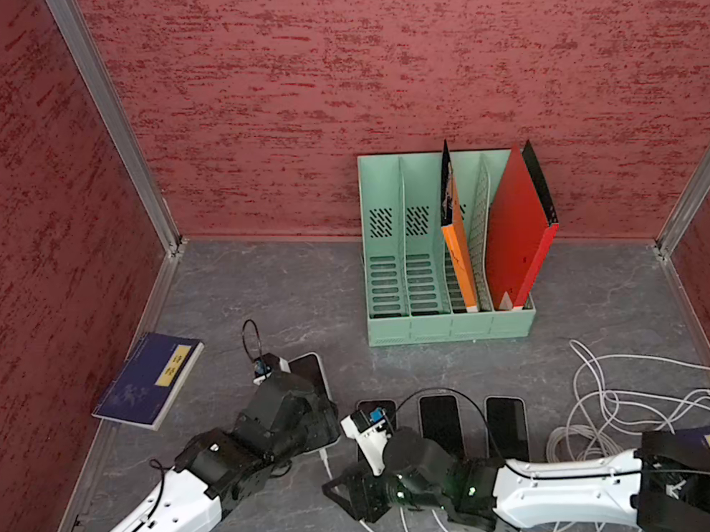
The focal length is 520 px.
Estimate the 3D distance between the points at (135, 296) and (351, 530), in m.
0.678
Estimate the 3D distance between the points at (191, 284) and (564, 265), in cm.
84.6
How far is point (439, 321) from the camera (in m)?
1.000
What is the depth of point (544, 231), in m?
0.842
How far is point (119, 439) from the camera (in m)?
0.936
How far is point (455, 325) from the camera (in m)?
1.010
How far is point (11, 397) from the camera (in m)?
0.759
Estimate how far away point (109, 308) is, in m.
1.025
